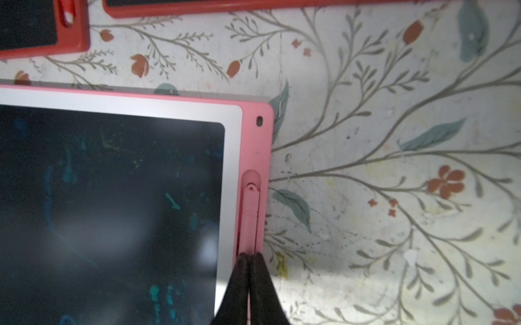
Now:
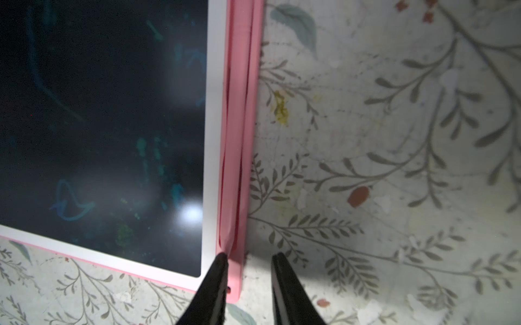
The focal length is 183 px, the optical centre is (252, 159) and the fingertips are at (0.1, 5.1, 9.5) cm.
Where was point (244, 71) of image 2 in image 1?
[252, 245]
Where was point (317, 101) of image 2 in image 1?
[312, 263]
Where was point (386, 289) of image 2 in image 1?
out of view
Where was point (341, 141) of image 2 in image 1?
[332, 295]
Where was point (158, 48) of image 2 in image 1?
[174, 215]
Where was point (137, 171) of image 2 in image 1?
[148, 313]
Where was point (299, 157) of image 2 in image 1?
[297, 304]
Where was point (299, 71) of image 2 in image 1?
[297, 239]
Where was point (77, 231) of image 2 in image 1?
out of view
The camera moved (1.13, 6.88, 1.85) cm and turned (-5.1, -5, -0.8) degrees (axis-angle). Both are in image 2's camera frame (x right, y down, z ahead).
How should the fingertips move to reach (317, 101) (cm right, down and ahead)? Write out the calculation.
In image 1: (312, 263)
Lens distortion: small
Without the rotation = (312, 263) rotated by (5.1, 5, 0.8) degrees = (326, 246)
Shift in y = 246 - 101 = 145 px
Pixels from centre = 246 - 159 = 87 px
Depth = (focal length * move down - pixels from centre * move ahead) / shift = (183 * 6.88 - 87 * 1.85) / 145 = (1259.04 - 160.95) / 145 = 1098.09 / 145 = 7.6 cm
Right of the camera: about 2.7 cm
Down from the camera: about -2.2 cm
Offset = (right, down, depth) - fingertips = (2.7, -2.2, 7.6) - (0.1, 5.1, 9.5) = (2.6, -7.3, -1.9) cm
Between the fingers? no
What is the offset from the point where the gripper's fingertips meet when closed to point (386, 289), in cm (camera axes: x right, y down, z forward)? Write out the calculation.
In image 1: out of view, so can't triangulate
Estimated depth: about 9.1 cm
Right of the camera: about 6.7 cm
Down from the camera: about 6.1 cm
Offset = (right, down, depth) - fingertips = (6.7, 6.1, 9.1) - (0.1, 5.1, 9.5) = (6.6, 1.0, -0.4) cm
Between the fingers? no
